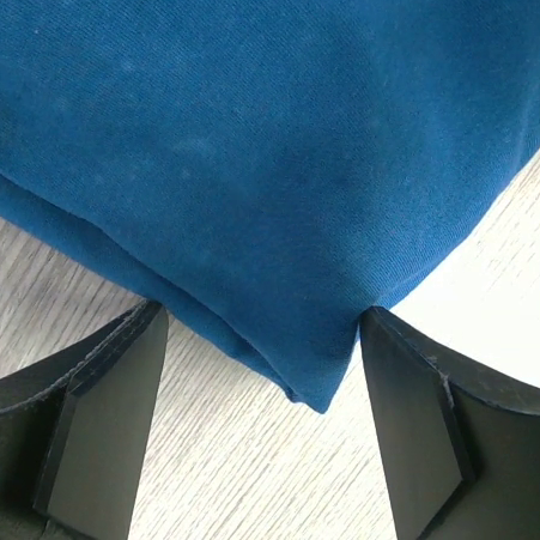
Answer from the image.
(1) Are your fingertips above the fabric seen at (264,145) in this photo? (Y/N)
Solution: N.
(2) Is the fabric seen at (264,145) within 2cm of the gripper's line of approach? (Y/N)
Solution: N.
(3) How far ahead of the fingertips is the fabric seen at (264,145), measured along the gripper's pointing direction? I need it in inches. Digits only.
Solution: 0.6
